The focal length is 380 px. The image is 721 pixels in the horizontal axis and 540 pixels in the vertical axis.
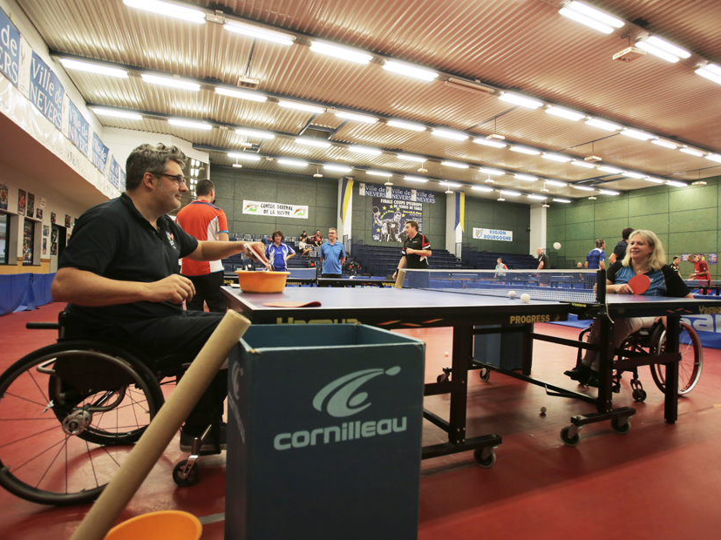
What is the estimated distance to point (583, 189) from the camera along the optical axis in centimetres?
1733

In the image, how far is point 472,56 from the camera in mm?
7266

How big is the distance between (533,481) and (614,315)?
1.04 metres

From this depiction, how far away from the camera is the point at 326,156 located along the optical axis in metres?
13.7

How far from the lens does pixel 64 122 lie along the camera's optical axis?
6415 millimetres

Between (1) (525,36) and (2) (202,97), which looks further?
(2) (202,97)

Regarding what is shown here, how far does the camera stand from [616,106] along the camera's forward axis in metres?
9.19

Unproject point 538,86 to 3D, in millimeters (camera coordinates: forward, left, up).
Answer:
(8410, -3880, 4006)

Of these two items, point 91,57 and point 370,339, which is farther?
point 91,57

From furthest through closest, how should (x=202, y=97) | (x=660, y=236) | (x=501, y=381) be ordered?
(x=660, y=236) > (x=202, y=97) > (x=501, y=381)

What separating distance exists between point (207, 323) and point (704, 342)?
6.86 metres

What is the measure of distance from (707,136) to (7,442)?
15246 mm

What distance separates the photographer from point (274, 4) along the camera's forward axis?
237 inches

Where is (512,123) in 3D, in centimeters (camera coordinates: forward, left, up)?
(1037, -408, 396)

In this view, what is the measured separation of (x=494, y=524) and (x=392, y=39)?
741cm

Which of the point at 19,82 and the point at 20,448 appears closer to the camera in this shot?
the point at 20,448

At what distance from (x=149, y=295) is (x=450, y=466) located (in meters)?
1.57

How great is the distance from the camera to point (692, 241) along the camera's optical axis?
50.0 feet

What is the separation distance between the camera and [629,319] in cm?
286

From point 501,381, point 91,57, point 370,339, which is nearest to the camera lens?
point 370,339

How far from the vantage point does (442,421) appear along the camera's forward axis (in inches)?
79.8

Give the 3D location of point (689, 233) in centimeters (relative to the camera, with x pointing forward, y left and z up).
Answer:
(1538, -1309, 144)

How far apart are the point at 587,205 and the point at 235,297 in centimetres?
2100
